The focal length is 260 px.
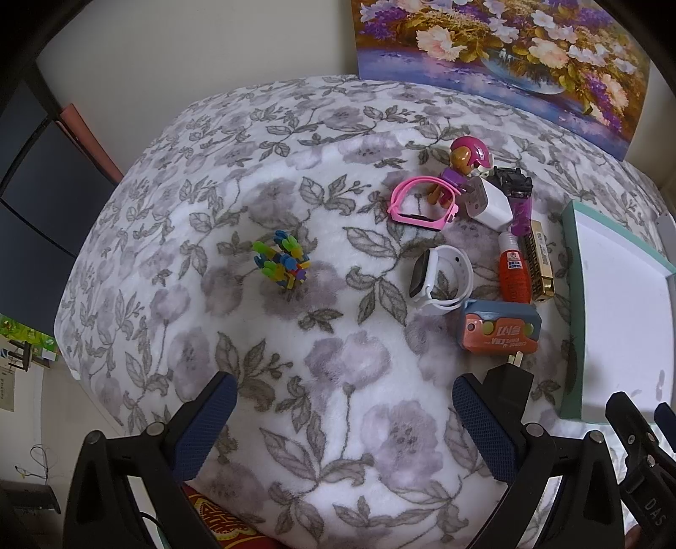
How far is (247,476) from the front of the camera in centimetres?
17.0

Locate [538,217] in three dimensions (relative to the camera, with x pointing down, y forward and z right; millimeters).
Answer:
(-89, 219, 219)

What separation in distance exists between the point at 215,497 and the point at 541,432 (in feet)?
0.826

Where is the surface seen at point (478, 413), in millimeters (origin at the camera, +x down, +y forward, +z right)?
(44, 82, 52)

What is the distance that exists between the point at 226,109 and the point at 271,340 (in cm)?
51.3

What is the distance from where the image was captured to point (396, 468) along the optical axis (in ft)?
0.528

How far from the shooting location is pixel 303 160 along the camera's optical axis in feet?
0.913

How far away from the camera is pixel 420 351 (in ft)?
0.631

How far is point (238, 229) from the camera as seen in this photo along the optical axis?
262 millimetres

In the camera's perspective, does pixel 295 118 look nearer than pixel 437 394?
No

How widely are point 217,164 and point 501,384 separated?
0.429m

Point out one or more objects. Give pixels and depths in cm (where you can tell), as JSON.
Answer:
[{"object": "shallow teal-rimmed tray", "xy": [576, 270]}, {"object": "colourful block toy", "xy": [283, 263], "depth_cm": 19.3}]

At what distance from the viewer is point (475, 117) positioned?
11.30 inches

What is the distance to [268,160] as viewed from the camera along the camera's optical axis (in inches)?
11.85

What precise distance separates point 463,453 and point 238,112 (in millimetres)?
606

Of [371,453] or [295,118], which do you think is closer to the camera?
[371,453]

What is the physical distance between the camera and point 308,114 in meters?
0.335

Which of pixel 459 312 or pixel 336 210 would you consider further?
pixel 336 210
